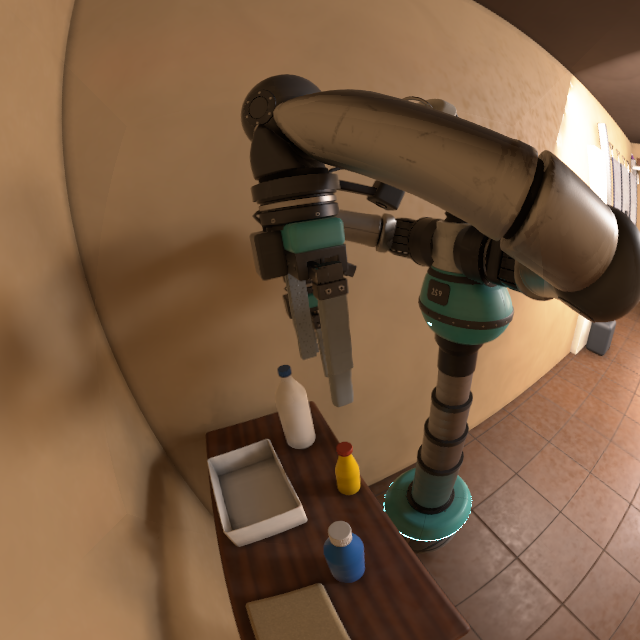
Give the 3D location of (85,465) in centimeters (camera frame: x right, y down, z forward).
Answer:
(-48.8, 30.3, 39.9)

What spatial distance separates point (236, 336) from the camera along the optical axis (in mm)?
857

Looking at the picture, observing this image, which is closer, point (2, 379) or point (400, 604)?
point (2, 379)

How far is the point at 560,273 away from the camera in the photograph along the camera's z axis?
13.1cm

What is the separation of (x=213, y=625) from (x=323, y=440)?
75.9cm

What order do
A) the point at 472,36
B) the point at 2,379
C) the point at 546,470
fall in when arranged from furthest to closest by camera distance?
the point at 546,470 → the point at 472,36 → the point at 2,379

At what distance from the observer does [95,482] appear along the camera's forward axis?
40.7cm

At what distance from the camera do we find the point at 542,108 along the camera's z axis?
100.7 centimetres

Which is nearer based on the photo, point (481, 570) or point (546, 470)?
point (481, 570)

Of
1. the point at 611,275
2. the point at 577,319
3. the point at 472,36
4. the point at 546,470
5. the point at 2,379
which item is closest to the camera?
the point at 611,275

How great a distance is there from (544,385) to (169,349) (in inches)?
100.00

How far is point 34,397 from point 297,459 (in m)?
0.659

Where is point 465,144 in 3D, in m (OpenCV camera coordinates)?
(0.078, -0.094, 0.120)

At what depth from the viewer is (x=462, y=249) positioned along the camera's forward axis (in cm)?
46.9

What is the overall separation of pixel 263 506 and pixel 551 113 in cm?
243.7

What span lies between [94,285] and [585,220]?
0.962 metres

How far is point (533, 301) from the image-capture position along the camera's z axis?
1440 mm

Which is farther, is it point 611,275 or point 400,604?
point 400,604

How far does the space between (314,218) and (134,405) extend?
0.909m

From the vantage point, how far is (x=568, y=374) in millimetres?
1809

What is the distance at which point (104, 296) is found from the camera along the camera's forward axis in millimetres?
663

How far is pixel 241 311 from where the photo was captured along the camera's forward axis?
83.7 centimetres

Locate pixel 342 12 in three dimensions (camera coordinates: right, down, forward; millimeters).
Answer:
(78, -1063, 574)
